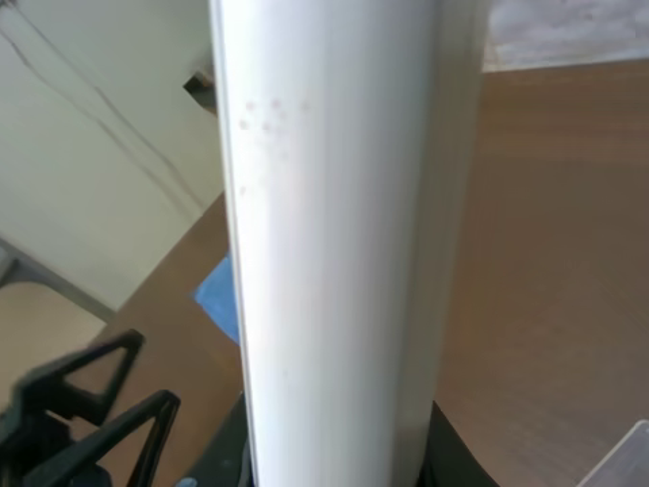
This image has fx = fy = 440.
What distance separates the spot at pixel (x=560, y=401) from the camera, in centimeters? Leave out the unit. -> 30.2
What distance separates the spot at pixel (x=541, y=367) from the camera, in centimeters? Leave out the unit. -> 32.3
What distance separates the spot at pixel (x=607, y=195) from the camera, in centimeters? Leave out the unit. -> 38.1
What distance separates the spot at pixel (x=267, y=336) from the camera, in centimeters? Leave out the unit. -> 6.2
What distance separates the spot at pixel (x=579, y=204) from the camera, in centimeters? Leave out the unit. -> 39.2
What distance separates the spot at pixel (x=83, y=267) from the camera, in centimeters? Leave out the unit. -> 136.3
